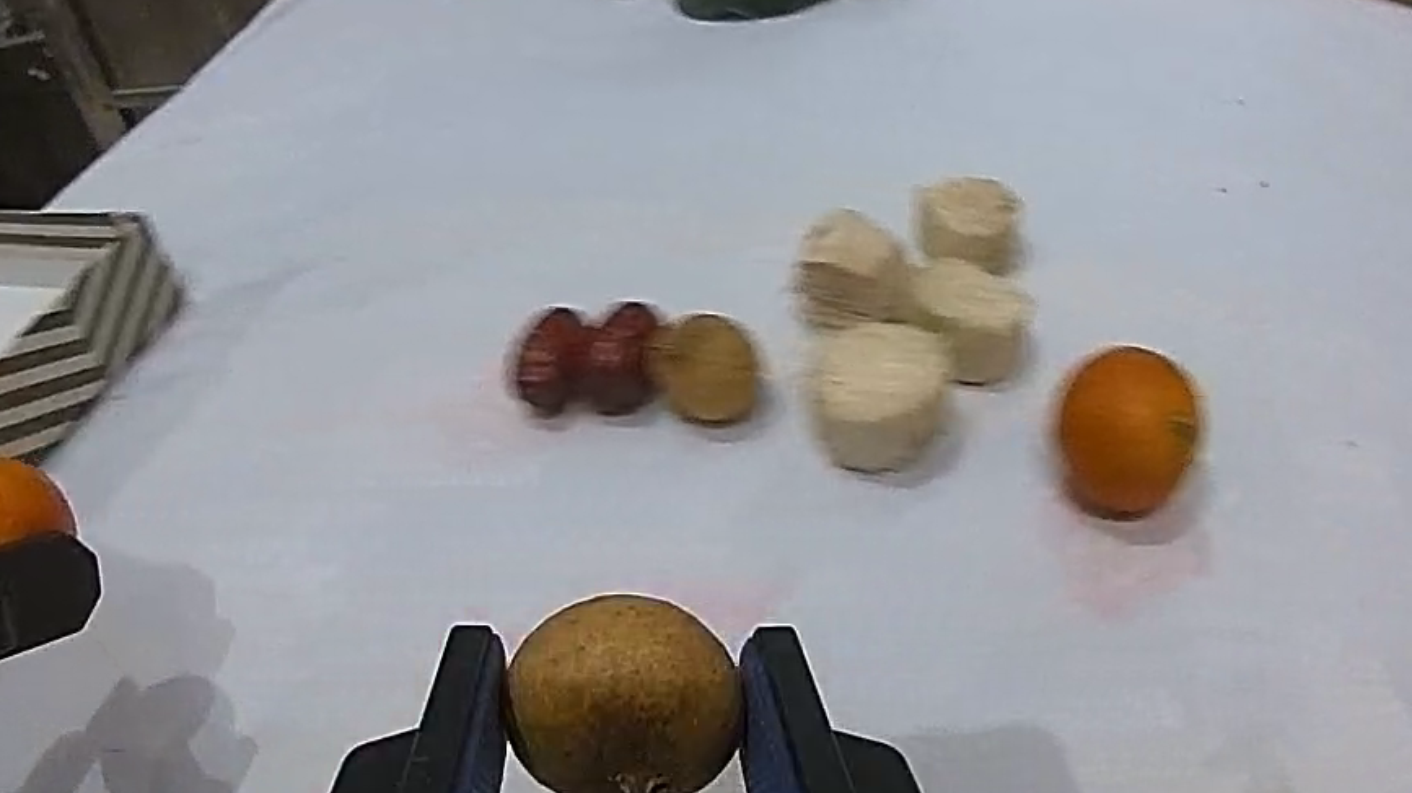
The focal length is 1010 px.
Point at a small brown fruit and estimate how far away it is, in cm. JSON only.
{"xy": [626, 692], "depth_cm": 11.0}
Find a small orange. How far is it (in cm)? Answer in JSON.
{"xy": [1132, 406], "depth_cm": 17.4}
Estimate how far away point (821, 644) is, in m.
0.186
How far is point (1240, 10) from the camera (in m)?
0.325
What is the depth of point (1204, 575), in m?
0.173
